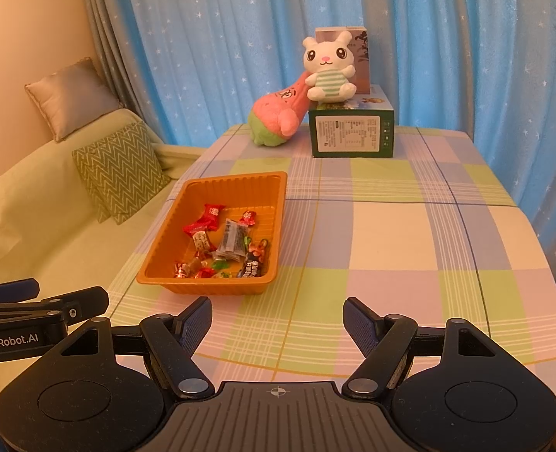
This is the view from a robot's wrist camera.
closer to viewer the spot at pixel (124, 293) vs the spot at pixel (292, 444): The spot at pixel (292, 444)
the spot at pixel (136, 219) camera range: 121.2 centimeters
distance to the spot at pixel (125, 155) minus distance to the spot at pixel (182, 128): -25.2 centimeters
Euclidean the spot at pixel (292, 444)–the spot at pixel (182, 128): 159.8 centimeters
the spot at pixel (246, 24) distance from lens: 86.9 centimeters
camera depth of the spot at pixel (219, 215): 58.6 centimeters
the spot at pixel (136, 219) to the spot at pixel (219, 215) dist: 81.8 centimeters
